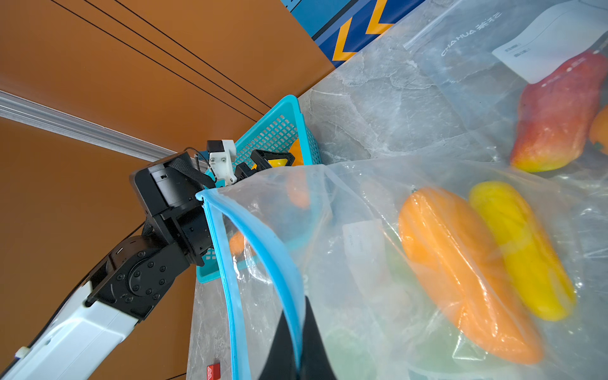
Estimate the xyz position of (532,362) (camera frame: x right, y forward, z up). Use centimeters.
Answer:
(19.5, 17.6, -13.7)

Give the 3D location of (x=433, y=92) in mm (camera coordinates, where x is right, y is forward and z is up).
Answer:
(211, 330, 135)

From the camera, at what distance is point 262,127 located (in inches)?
17.64

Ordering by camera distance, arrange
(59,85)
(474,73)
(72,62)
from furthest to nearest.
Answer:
(59,85) > (72,62) > (474,73)

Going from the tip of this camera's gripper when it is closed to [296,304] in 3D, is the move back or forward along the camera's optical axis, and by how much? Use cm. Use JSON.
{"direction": "back", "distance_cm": 1.9}

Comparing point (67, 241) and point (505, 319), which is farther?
point (67, 241)

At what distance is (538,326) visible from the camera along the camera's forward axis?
0.182 m

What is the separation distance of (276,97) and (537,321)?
0.581m

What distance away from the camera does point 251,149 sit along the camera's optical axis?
19.54 inches

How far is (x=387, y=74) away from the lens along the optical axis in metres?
0.392

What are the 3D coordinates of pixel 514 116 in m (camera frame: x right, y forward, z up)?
(0.265, 0.260, 0.078)

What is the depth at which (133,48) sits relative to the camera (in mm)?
435

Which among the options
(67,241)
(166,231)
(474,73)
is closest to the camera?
(166,231)

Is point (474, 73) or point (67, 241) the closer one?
point (474, 73)

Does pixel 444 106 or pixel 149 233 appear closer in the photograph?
pixel 149 233

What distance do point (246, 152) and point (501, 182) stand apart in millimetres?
444

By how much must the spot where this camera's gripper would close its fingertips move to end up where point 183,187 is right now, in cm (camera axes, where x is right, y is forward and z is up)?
(-13.7, 16.1, 4.8)

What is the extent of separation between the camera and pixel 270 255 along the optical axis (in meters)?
0.073

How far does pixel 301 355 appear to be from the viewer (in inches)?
2.53

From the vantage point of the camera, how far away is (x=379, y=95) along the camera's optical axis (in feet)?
1.290

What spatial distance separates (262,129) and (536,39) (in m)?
0.404

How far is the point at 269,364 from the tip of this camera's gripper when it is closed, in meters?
0.036

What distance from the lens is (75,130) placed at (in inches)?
23.12

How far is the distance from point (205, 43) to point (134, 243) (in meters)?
0.387

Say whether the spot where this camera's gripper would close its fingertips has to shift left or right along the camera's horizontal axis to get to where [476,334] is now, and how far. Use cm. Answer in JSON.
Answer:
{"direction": "right", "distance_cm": 15.9}

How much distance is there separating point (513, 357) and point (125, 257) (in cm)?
36.9

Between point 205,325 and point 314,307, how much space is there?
456mm
